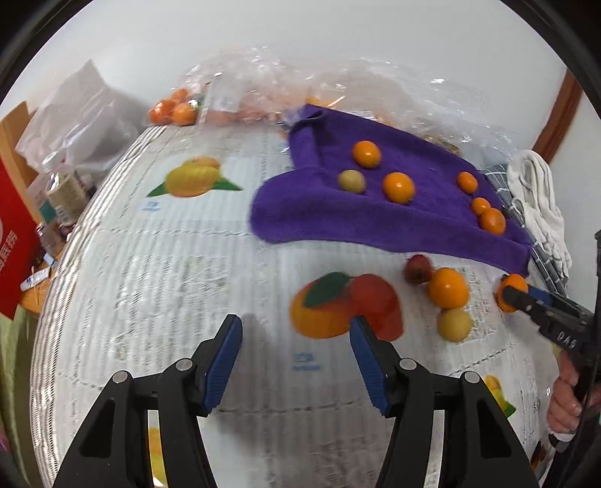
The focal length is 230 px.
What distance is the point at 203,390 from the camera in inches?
2.49

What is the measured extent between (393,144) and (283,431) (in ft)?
1.217

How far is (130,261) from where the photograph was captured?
134mm

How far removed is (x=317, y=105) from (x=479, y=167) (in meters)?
0.405

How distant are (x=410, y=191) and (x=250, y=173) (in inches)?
6.20

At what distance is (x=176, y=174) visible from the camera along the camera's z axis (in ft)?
0.628

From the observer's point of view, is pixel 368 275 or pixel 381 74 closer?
pixel 368 275

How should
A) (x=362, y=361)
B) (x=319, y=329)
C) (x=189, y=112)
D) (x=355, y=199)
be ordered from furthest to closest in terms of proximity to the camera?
(x=189, y=112)
(x=355, y=199)
(x=319, y=329)
(x=362, y=361)

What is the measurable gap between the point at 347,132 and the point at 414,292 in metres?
0.240

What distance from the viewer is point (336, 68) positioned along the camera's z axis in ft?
0.918

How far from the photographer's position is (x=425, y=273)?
0.520 ft

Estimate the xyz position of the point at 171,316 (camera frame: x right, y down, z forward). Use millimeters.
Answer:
(-76, 33, 122)

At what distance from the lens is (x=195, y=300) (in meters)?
0.131

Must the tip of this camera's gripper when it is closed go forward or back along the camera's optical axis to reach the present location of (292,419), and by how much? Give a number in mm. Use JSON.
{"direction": "back", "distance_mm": 27}

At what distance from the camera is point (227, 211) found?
0.580ft

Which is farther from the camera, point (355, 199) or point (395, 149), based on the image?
point (395, 149)

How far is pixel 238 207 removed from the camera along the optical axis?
0.594 ft

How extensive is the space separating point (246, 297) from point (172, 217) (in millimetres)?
91

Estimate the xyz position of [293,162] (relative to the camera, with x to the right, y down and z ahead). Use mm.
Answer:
(-4, -90, 199)

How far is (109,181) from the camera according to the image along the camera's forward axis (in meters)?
0.174

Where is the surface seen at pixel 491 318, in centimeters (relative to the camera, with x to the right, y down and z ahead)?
(19.4, 5.8, 16.7)

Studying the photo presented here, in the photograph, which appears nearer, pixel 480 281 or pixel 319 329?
pixel 319 329

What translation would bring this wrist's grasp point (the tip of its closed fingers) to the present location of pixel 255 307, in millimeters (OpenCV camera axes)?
(-25, -6, 7)

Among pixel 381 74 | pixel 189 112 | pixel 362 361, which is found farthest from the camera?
pixel 381 74

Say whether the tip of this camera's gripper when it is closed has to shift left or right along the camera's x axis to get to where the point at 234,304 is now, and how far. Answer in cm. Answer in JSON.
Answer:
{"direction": "left", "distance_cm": 3.8}

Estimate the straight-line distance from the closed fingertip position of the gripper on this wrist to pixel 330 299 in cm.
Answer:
3.0

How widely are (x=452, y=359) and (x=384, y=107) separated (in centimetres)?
36.7
